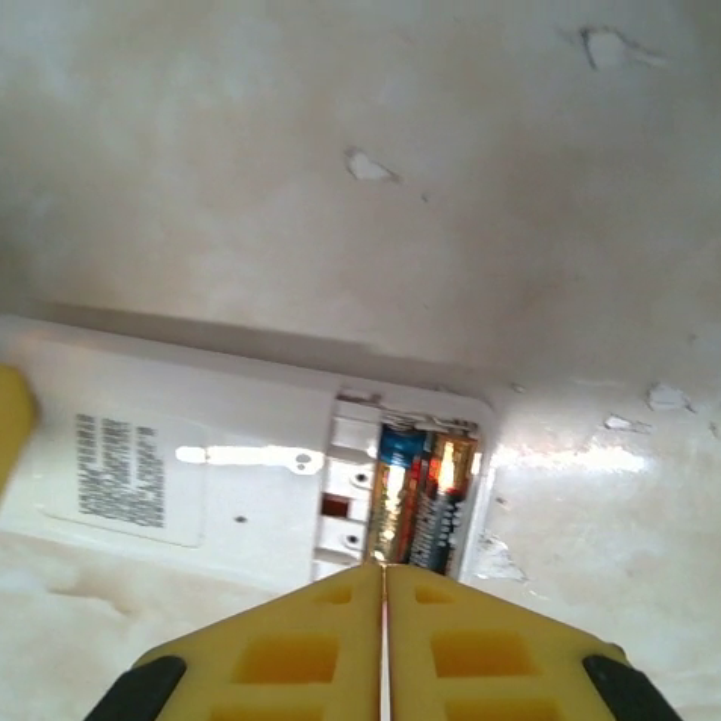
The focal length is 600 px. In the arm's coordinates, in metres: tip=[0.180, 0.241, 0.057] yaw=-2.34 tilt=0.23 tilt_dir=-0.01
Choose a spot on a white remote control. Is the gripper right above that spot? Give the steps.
White remote control: at (200, 469)
Spot straight below the gripper: (410, 487)
Gap right in the image ~ -0.047 m
Gap up in the image ~ 0.002 m
Image right, in the arm's axes = (cos(yaw), sin(yaw)) = (cos(-2.34), sin(-2.34)) = (-0.696, -0.718)
Image up, in the arm's axes = (-sin(yaw), cos(yaw)) = (0.718, -0.696)
Move = gap right * image right + gap up * image up = -0.047 * (-0.696, -0.718) + 0.002 * (0.718, -0.696) = (0.034, 0.032) m
New position = tip + move = (0.180, 0.241) + (0.034, 0.032) = (0.214, 0.273) m
Distance to move = sqrt(0.034**2 + 0.032**2) = 0.047 m
Lined up (within 0.02 m)? 0.047 >= 0.02, so no
